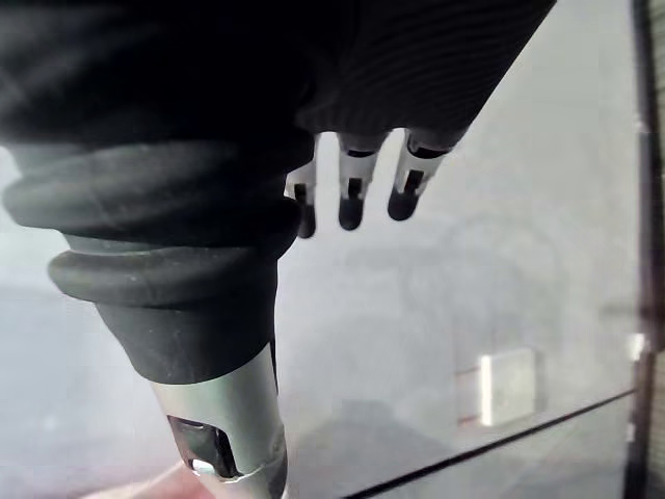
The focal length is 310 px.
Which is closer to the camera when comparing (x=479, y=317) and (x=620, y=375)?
(x=479, y=317)

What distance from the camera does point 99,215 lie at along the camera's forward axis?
0.046 m

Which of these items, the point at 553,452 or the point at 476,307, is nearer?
the point at 476,307

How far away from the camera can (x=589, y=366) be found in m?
0.507

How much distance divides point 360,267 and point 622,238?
0.533 meters

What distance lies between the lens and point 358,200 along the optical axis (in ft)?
0.580

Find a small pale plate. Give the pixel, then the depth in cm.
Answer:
[506,387], 42.0 cm

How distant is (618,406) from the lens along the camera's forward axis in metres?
0.557

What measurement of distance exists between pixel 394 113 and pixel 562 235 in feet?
1.682

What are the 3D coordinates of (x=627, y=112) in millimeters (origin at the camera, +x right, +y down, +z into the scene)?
(520, -259, 537)

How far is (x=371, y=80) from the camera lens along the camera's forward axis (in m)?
0.063

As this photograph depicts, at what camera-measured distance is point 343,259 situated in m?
0.305

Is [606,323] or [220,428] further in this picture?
[606,323]

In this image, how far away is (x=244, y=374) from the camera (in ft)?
0.232

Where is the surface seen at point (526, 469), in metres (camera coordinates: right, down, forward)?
(0.284, 0.293, 0.446)

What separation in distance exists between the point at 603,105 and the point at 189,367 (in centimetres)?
70.9

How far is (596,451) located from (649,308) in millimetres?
261

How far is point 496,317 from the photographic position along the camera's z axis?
1.335 feet
